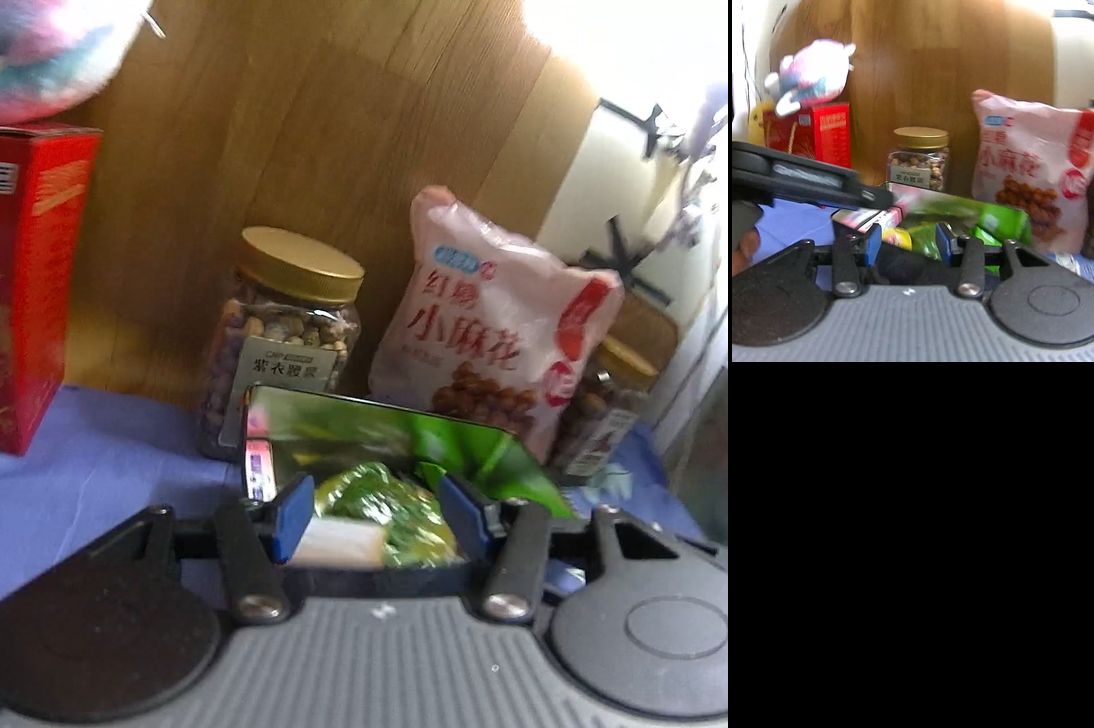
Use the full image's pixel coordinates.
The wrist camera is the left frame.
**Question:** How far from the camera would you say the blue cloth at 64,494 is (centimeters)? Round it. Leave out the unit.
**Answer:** 19

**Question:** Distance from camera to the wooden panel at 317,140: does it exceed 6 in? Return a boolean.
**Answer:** True

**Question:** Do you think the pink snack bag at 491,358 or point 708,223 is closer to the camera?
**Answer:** pink snack bag at 491,358

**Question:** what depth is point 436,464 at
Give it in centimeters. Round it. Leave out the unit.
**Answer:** 30

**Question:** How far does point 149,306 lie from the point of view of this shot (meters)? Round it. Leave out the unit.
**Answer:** 0.31

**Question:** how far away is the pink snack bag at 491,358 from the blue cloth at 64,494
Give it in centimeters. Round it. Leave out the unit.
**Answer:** 33

